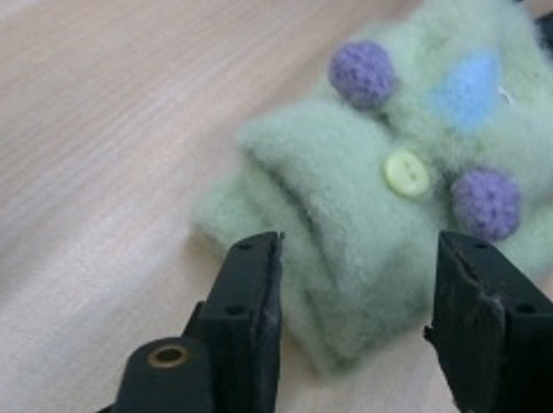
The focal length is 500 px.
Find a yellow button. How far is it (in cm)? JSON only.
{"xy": [404, 170], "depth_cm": 11.9}
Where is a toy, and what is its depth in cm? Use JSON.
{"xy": [437, 138], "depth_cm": 12.0}
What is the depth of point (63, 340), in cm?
10.9
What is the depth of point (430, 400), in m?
0.135
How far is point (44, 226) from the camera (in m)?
0.118
